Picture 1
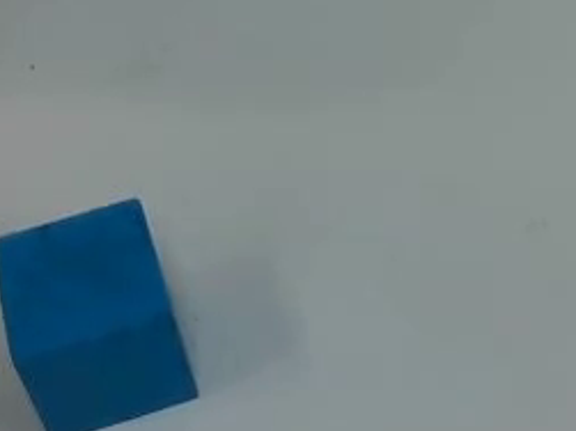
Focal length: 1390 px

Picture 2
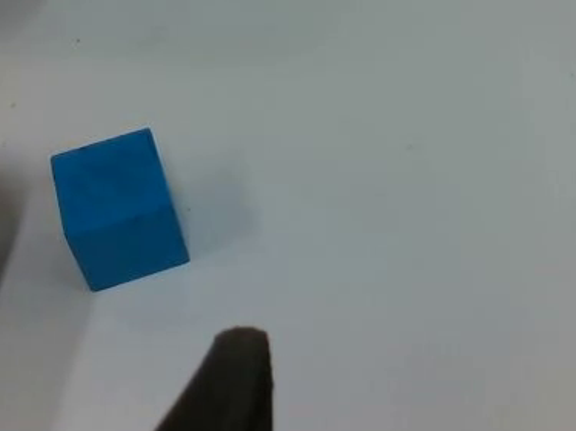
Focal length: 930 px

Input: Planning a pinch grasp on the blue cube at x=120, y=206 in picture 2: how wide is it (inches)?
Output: I'd say 1.9 inches.
